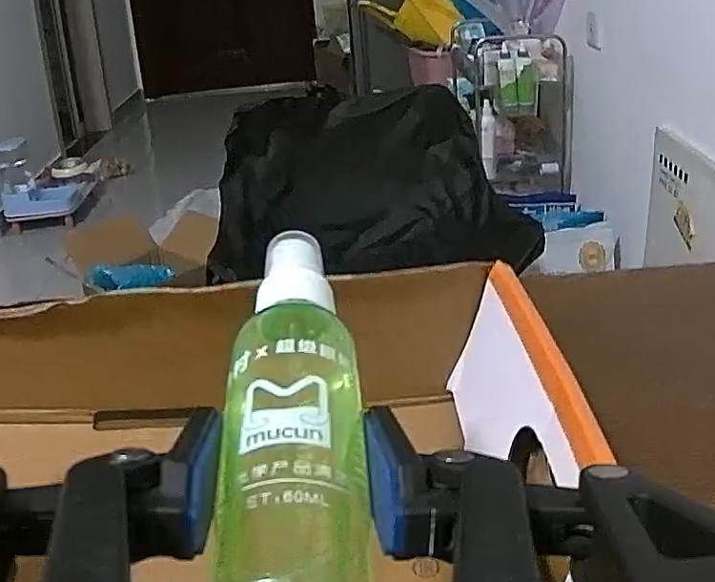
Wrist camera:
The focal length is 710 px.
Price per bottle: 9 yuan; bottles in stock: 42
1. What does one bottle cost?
9 yuan
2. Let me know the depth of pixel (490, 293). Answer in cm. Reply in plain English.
The z-distance from the camera to pixel (490, 293) is 29.5 cm.
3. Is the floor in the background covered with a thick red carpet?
No, the floor is bare, smooth and grey.
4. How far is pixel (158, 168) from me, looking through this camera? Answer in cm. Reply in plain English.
Looking through the camera, pixel (158, 168) is about 307.3 cm away.
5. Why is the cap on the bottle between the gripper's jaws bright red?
It isn't red; it's white.
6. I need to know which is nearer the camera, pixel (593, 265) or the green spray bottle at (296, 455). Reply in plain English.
Between pixel (593, 265) and the green spray bottle at (296, 455), the one more in the foreground is the green spray bottle at (296, 455).
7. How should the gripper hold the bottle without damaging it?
Grip it gently around the middle and keep it upright, since squeezing too hard could dent it or make it leak.
